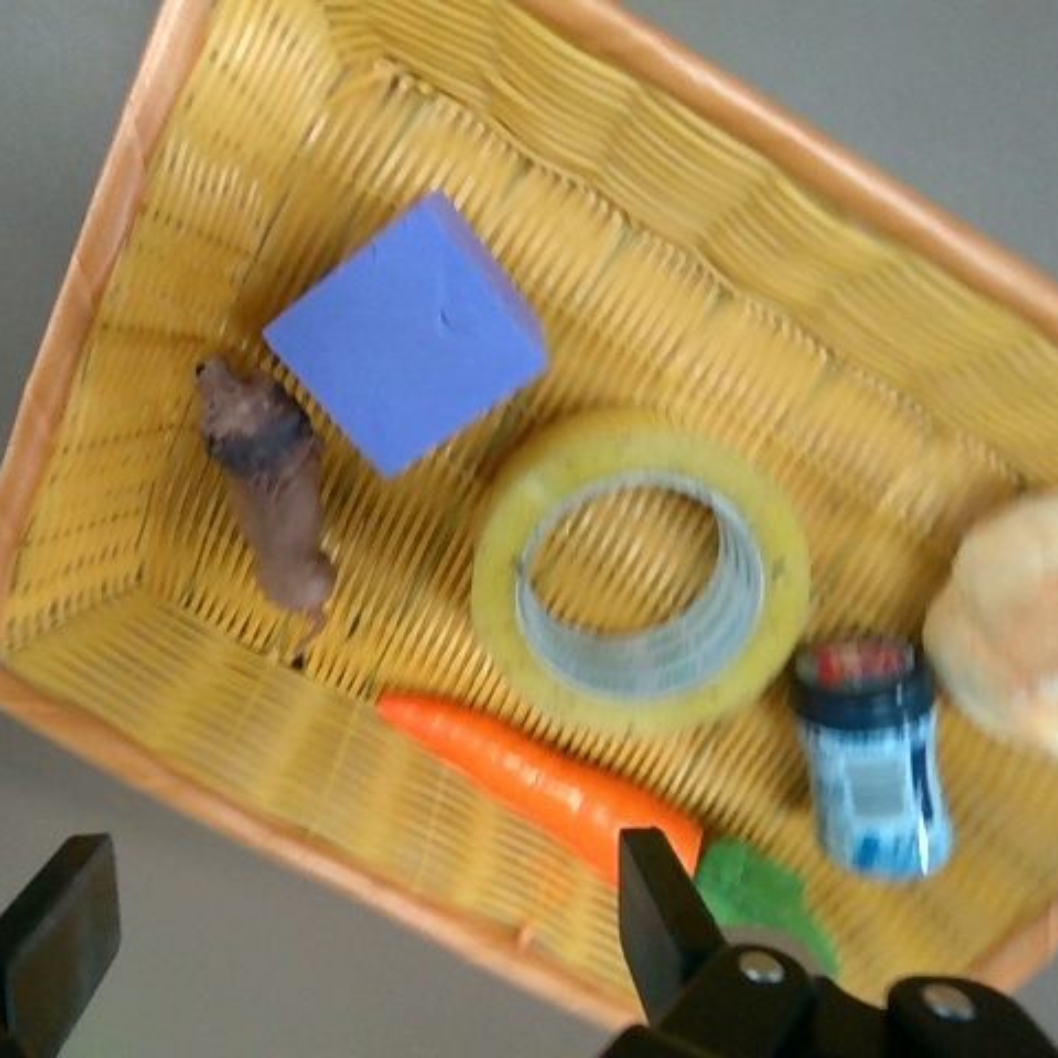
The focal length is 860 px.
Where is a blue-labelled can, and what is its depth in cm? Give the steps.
Position in the image: (873, 761)
Edge pixels: (852, 637), (898, 881)
Size in pixels = sqrt((898 - 852)**2 + (881 - 637)**2) = 248 px
Actual size ~ 8.9 cm
Distance = focal length * actual size / size in pixels = 860 * 8.9 / 248 = 30.9 cm
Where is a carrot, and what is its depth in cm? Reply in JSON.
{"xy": [543, 781], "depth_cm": 34.2}
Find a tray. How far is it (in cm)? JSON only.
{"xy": [65, 364], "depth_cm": 25.8}
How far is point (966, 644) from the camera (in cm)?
29.5
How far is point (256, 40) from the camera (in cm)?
24.0
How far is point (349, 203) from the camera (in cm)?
28.9
